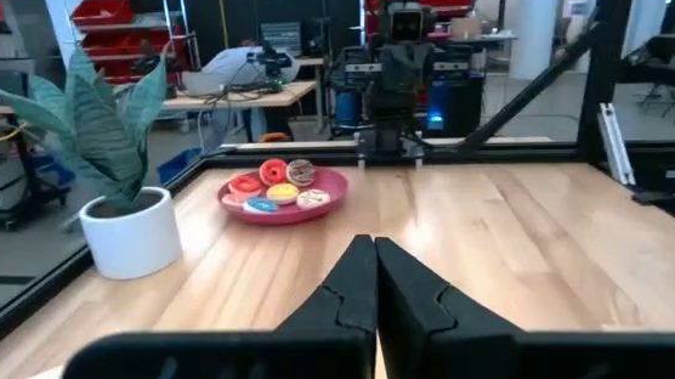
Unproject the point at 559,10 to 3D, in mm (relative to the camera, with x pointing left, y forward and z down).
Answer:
(-2205, 3872, -1782)

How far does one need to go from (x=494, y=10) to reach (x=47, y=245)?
4.073 metres

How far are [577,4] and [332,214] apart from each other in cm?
445.0

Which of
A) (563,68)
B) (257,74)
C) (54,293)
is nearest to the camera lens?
(54,293)

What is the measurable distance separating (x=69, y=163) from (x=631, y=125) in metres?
4.237

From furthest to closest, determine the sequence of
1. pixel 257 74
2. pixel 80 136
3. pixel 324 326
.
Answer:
pixel 257 74 → pixel 80 136 → pixel 324 326

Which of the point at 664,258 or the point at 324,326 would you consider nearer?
the point at 324,326

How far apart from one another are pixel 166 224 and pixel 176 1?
3864mm

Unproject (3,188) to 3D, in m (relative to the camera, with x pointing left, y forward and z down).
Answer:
(2.061, 2.402, -0.004)

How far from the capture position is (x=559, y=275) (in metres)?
0.403

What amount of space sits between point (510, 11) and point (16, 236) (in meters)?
4.449

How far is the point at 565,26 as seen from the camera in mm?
3910

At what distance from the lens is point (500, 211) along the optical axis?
21.35 inches

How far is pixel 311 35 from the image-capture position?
356.6 cm

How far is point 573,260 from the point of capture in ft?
1.395

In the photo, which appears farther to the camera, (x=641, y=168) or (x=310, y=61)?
(x=310, y=61)

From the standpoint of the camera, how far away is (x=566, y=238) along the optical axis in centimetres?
46.9

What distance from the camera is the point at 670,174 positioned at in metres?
0.708

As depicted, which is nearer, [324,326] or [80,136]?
[324,326]

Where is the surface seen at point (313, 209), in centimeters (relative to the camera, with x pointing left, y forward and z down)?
(3.2, 52.8, 2.7)

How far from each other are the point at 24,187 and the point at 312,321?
10.467 ft

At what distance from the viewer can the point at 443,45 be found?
565 mm

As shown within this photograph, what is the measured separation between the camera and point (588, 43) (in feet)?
2.112
